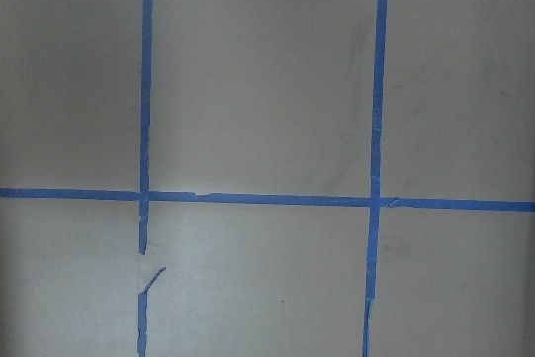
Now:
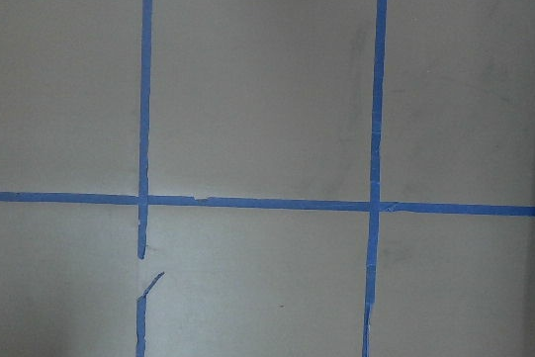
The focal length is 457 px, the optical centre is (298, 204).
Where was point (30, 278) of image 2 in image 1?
[32, 274]
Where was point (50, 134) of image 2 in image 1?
[52, 131]
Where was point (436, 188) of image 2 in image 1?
[436, 183]
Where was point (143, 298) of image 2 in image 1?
[145, 293]
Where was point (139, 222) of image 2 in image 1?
[141, 217]
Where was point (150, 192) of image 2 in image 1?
[151, 188]
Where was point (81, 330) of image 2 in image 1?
[83, 326]
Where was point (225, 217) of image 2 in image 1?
[226, 212]
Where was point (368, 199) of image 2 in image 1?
[368, 194]
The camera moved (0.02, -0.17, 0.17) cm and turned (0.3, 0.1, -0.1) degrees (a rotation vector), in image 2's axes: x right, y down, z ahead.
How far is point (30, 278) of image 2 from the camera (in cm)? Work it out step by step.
In image 1: (32, 274)
Lens distortion: small
With the camera's turn undone = (32, 274) rotated by (-0.3, -0.1, 0.1) degrees = (31, 276)
Disparity in y = 276 - 278 = -2 px, too small to triangulate
Depth by eye ~ 50.1 cm
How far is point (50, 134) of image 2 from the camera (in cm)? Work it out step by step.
In image 1: (52, 131)
Lens distortion: small
With the camera's turn undone = (52, 131) rotated by (-0.3, -0.1, 0.1) degrees = (51, 133)
Disparity in x = 51 - 50 = 1 px, too small to triangulate
Depth by eye ~ 49.0 cm
